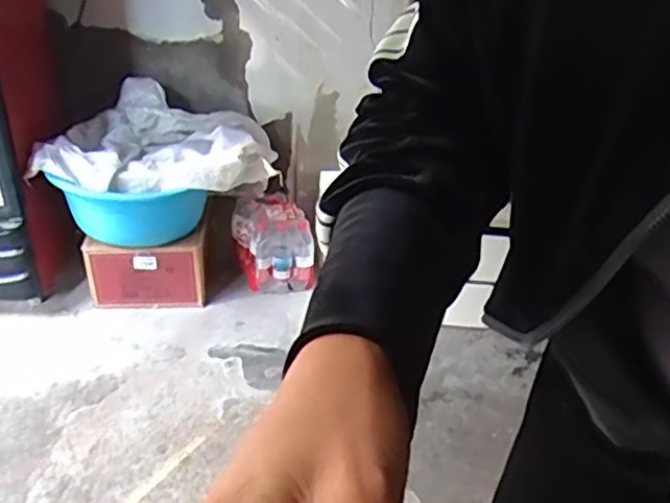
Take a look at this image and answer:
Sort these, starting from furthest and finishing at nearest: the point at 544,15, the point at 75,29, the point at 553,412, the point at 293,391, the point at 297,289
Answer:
the point at 297,289 > the point at 75,29 > the point at 553,412 > the point at 544,15 > the point at 293,391

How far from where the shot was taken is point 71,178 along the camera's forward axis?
1505 millimetres

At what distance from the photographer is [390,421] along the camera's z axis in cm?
21.2

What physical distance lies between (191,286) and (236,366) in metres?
0.26

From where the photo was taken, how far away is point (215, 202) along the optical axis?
1772mm

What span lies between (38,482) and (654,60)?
54.73 inches

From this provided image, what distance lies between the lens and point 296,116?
1.79 meters

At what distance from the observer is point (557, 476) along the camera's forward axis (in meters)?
0.59

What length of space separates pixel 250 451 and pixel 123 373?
4.787 ft

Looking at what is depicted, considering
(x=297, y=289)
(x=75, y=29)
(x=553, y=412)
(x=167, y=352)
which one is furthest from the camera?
(x=297, y=289)

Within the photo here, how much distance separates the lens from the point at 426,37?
1.139 ft

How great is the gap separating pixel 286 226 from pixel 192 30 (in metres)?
0.54

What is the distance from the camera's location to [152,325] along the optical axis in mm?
1724

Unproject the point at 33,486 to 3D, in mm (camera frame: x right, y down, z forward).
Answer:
(-596, 466, 1304)

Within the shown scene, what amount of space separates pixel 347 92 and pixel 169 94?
1.582ft

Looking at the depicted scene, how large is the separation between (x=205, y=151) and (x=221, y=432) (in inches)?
25.48

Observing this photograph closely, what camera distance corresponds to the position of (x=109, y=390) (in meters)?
1.52

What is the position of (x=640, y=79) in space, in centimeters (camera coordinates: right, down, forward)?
(11.5, -6.5, 24.8)

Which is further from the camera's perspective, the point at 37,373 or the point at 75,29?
the point at 37,373

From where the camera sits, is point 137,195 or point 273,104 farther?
point 273,104

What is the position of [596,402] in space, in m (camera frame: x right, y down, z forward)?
(0.196, 0.113, 0.493)

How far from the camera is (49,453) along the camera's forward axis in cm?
137.7

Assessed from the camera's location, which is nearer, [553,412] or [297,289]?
[553,412]
